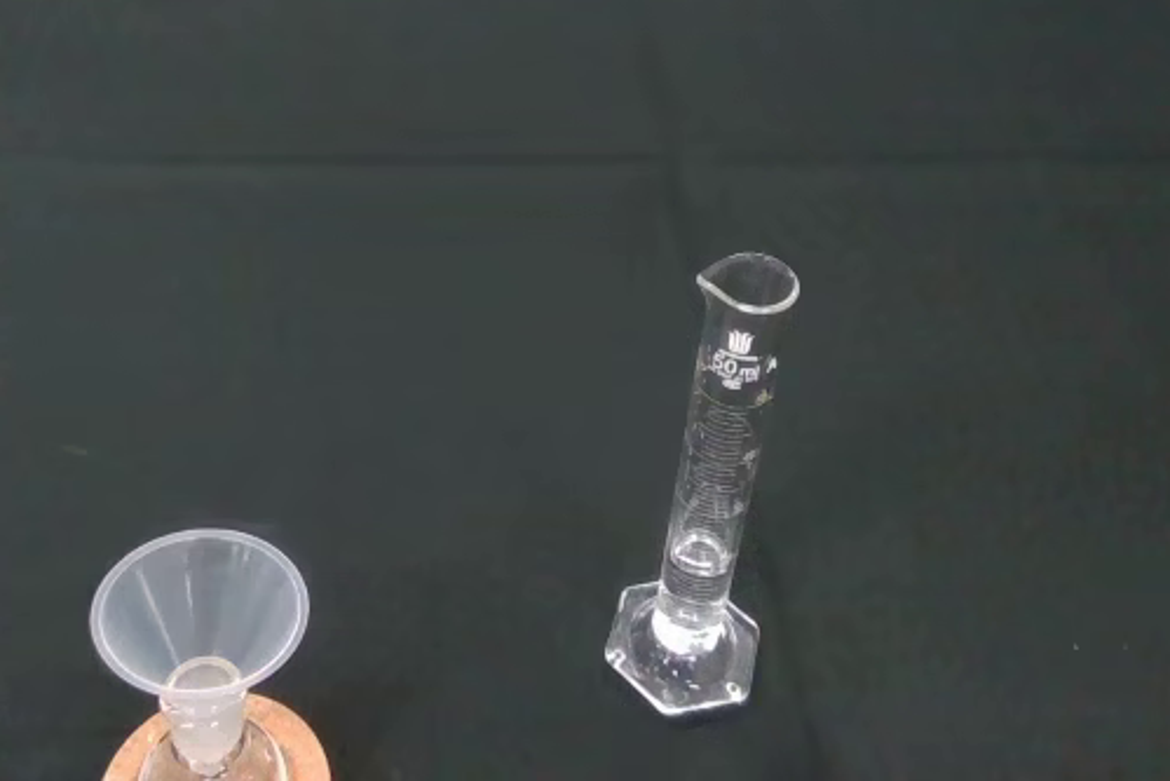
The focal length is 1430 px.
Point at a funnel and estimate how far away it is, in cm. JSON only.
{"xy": [198, 615], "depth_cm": 44.7}
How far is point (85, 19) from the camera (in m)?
0.910
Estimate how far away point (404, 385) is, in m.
0.675
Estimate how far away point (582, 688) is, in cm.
55.6
